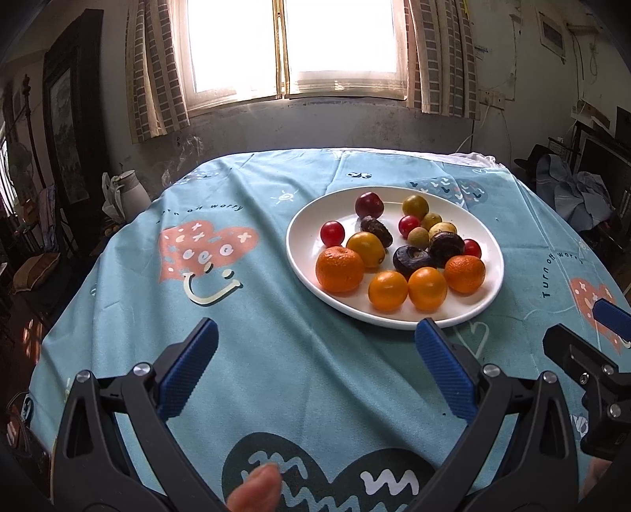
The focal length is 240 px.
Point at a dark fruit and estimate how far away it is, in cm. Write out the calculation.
Pixel: (369, 225)
Edge pixels: (362, 219), (392, 242)
Size in the image = √((392 − 362)² + (242 − 219)²) = 38 px
Physical size ≈ 4.3 cm
Distance = focal length × physical size / size in the image = 240 × 4.3 / 38 = 27.2 cm
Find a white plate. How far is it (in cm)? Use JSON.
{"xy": [303, 242], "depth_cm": 28.2}
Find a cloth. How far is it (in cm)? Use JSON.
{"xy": [334, 397], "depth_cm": 15.7}
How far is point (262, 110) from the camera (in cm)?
94.9
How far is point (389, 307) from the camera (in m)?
0.200
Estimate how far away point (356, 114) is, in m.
0.945
